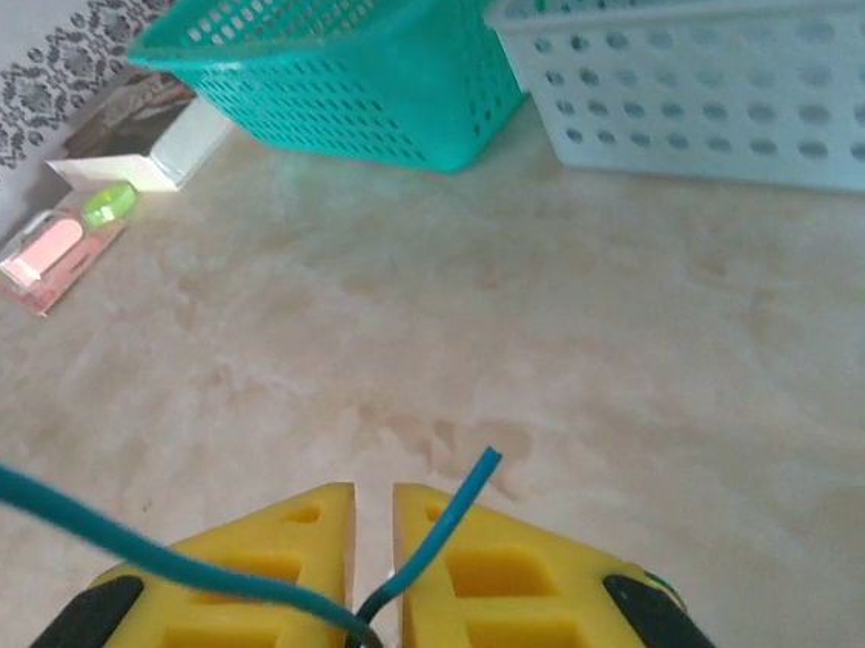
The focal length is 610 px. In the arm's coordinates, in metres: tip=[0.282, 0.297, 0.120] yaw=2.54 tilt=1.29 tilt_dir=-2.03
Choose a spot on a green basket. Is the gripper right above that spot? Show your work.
Green basket: at (340, 40)
Spot straight below the gripper: below the picture
Error right in the picture: about -0.013 m
Error up in the picture: about 0.194 m
Picture right, in the arm's axes = (cos(yaw), sin(yaw)) = (cos(2.54), sin(2.54)) = (-0.824, 0.566)
Picture up, in the arm's axes = (-sin(yaw), cos(yaw)) = (-0.566, -0.824)
Move = error right * picture right + error up * picture up = -0.013 * (-0.824, 0.566) + 0.194 * (-0.566, -0.824) = (-0.099, -0.167) m
Goal = tip + move = (0.282, 0.297) + (-0.099, -0.167) = (0.183, 0.130) m
Distance to move = sqrt((-0.099)^2 + (-0.167)^2) = 0.194 m
Lined up (within 0.02 m)? 0.194 >= 0.02, so no
